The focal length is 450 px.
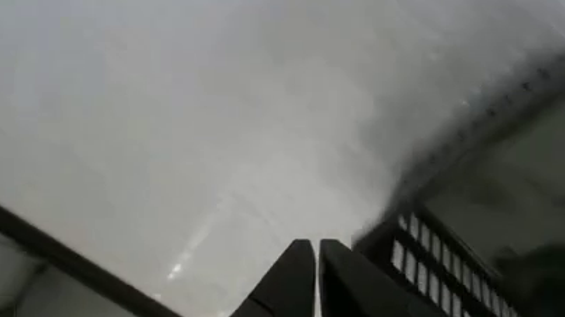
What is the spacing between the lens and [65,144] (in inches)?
9.58

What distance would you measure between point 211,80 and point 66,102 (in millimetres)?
81

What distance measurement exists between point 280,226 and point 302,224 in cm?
1.2

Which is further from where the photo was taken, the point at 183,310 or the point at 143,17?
the point at 183,310

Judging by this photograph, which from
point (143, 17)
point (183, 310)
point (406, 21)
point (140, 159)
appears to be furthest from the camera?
point (183, 310)

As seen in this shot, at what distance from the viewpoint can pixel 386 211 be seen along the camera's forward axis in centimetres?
21.6

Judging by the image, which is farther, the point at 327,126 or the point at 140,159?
the point at 140,159

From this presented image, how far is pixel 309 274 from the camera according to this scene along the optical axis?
83mm

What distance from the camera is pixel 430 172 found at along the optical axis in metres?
0.20

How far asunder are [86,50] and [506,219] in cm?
20.7

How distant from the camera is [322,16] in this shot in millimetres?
186

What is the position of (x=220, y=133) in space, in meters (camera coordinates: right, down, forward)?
(-0.030, -0.012, 0.219)

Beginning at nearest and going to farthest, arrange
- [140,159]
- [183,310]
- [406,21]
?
[406,21], [140,159], [183,310]

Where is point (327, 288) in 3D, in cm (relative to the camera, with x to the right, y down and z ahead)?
(0.9, 2.5, 8.8)

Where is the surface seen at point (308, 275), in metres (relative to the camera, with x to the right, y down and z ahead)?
(0.005, 0.022, 0.082)

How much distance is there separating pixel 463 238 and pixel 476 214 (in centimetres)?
1.4

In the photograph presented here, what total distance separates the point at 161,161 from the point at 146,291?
3.76 inches

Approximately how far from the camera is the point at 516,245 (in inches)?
8.03

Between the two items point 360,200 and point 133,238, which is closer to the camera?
point 360,200

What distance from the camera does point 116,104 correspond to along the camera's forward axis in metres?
0.23

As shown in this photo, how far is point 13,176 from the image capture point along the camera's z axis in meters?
0.26

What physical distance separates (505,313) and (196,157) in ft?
0.54

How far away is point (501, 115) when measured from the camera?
185 millimetres
